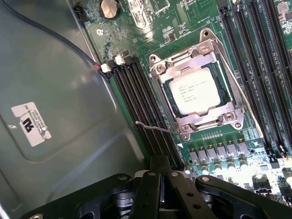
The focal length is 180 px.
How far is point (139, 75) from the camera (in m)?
0.199
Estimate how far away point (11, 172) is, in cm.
11.0
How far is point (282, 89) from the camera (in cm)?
15.5
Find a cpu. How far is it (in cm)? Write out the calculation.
Position in the image: (195, 93)
Edge pixels: (175, 101), (215, 84)
Size in pixels = sqrt((215 - 175)^2 + (101 - 84)^2) = 43 px
Physical size: about 4.2 cm
Depth = focal length * physical size / size in pixels = 180 * 4.2 / 43 = 17.6 cm
